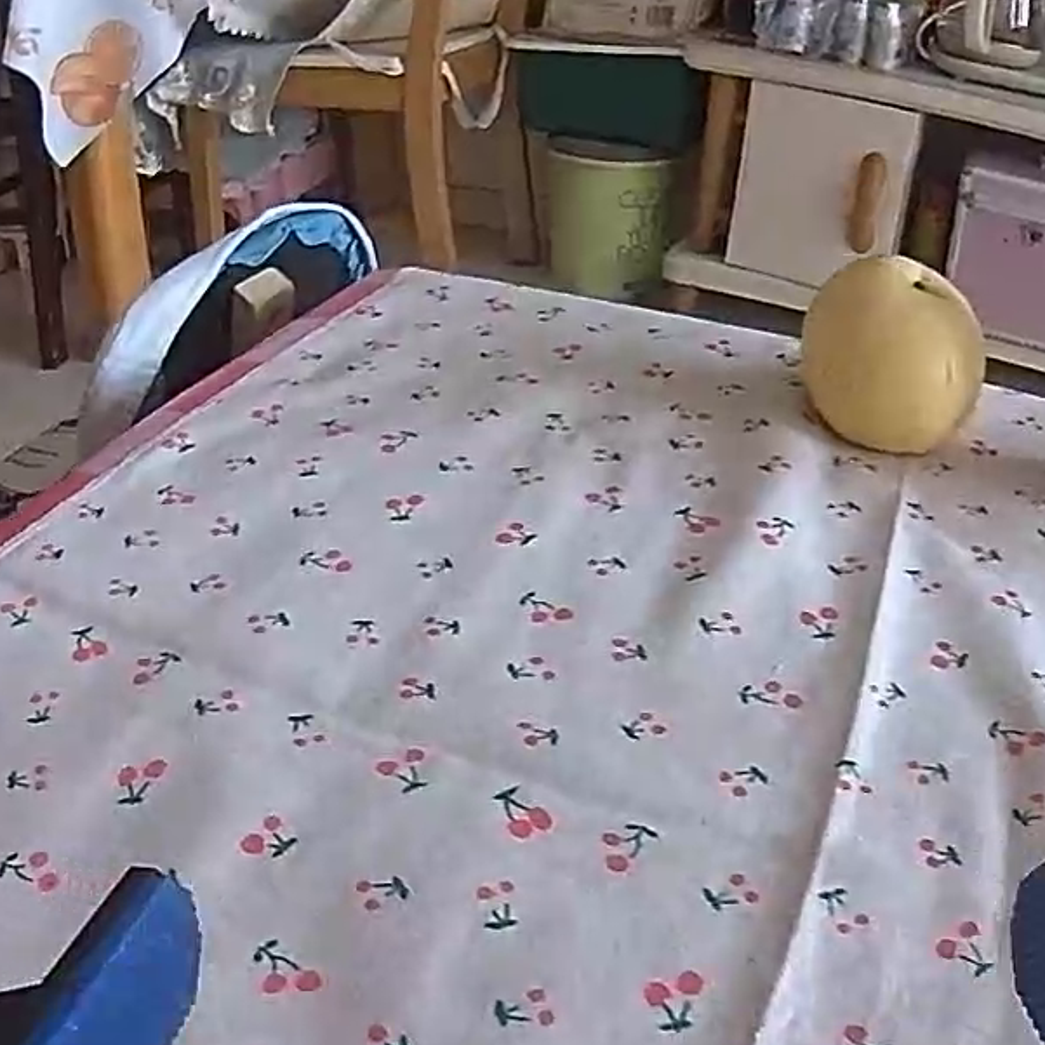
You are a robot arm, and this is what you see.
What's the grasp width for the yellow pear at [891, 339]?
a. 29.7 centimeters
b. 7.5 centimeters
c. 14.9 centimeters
b
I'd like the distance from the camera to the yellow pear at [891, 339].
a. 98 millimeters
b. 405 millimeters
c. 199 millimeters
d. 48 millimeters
b
